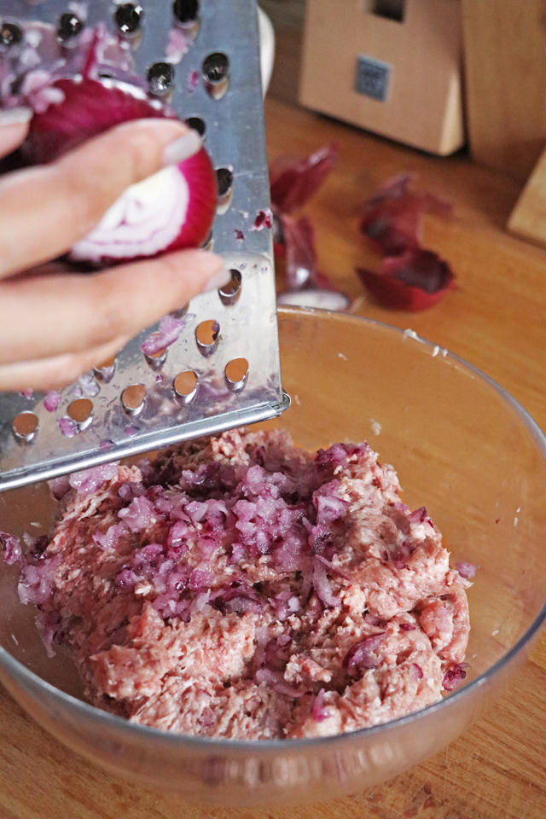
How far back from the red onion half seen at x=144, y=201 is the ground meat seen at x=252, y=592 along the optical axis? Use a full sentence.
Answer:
The front-to-back separation from the red onion half seen at x=144, y=201 back to the ground meat seen at x=252, y=592 is 6.6 centimetres.
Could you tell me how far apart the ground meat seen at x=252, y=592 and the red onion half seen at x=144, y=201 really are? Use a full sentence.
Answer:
The ground meat seen at x=252, y=592 and the red onion half seen at x=144, y=201 sit about 14.6 centimetres from each other.
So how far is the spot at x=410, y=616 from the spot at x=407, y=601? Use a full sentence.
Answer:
The actual distance between the spot at x=410, y=616 and the spot at x=407, y=601 is close to 0.5 centimetres.
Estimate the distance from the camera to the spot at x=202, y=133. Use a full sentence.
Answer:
The estimated depth of the spot at x=202, y=133 from the camera is 39.7 centimetres.
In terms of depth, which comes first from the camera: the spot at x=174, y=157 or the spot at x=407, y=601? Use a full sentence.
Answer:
Looking at the spot at x=174, y=157 and the spot at x=407, y=601, the camera sits closer to the spot at x=174, y=157.
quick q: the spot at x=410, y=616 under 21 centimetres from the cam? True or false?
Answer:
False
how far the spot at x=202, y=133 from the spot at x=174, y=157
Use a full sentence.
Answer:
A straight line from the spot at x=202, y=133 to the spot at x=174, y=157 would be 1.4 centimetres long.
